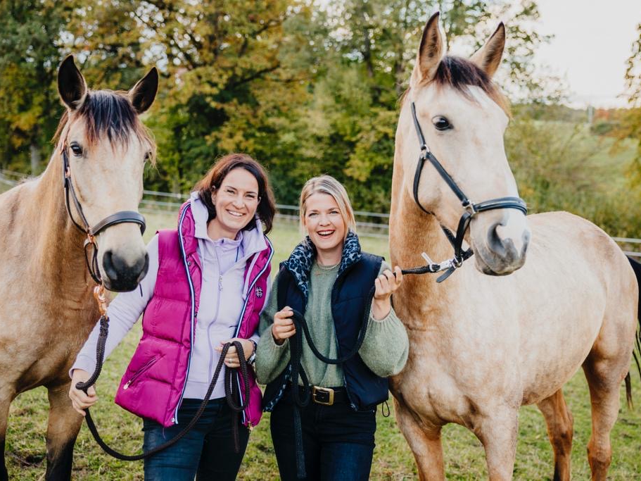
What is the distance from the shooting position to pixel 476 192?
1.68 m

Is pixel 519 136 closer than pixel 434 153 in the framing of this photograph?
No

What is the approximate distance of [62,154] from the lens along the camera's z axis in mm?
2059

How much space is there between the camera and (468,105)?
177cm

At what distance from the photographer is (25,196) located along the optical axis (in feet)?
8.76

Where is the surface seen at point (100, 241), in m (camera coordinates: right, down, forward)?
(-0.82, 0.00, 1.82)

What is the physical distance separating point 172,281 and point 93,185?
0.47m

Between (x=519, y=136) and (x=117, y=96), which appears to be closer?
(x=117, y=96)

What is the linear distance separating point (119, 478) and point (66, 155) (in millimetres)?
2293

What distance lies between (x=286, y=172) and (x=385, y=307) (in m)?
21.5

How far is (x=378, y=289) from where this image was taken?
1.92 m

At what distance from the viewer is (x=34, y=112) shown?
69.6ft

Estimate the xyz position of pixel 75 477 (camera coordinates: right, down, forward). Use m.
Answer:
(-1.60, 1.55, 3.21)

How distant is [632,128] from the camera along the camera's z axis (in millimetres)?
14691

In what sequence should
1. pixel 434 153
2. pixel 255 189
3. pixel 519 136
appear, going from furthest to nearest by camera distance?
1. pixel 519 136
2. pixel 255 189
3. pixel 434 153

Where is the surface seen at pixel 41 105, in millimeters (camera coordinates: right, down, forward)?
(-12310, -5969, 21677)

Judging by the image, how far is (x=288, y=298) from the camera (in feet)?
7.03

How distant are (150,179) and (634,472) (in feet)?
69.9

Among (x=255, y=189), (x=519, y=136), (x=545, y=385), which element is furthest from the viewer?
(x=519, y=136)

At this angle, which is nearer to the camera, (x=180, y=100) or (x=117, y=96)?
(x=117, y=96)

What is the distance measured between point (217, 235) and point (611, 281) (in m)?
2.74

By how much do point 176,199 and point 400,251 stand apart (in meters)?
19.2

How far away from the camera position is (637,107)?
14340 mm
